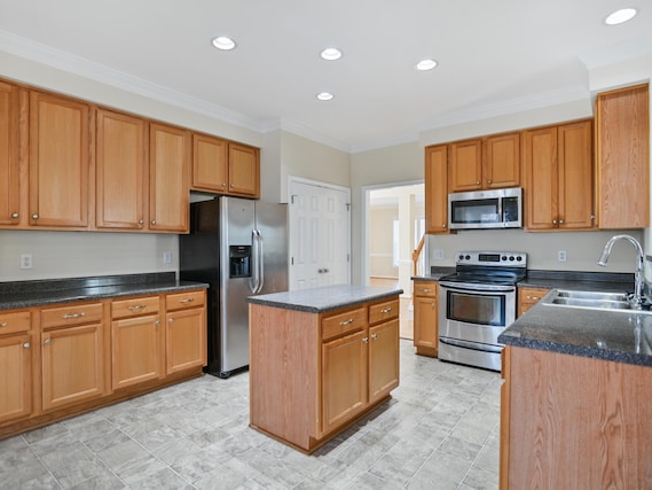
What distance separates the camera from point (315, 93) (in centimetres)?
355

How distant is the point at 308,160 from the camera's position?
465 centimetres

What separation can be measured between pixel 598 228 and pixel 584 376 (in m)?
2.41

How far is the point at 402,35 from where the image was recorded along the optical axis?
2545 mm

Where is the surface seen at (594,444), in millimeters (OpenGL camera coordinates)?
(922, -686, -1299)

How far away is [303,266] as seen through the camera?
15.0 feet

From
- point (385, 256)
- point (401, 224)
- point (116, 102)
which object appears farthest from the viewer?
point (385, 256)

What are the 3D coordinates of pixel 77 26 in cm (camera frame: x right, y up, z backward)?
(-162, 142, -242)

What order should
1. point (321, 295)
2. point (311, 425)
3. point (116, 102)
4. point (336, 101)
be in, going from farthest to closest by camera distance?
point (336, 101) > point (116, 102) > point (321, 295) > point (311, 425)

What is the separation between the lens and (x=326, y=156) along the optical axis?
4946 millimetres

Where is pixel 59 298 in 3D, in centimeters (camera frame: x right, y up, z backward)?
(-185, -37, -258)

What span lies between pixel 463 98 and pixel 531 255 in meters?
1.77

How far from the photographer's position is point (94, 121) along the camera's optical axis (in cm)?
300

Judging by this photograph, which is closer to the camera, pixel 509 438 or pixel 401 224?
pixel 509 438

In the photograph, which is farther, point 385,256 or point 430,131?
point 385,256

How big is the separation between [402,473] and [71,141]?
325 centimetres

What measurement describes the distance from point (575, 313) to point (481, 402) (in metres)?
1.44

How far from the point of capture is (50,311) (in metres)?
2.53

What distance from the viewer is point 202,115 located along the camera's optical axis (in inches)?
149

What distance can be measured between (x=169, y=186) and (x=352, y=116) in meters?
2.09

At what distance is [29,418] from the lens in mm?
2449

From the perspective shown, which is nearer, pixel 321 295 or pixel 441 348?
pixel 321 295

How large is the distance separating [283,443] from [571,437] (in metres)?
1.59
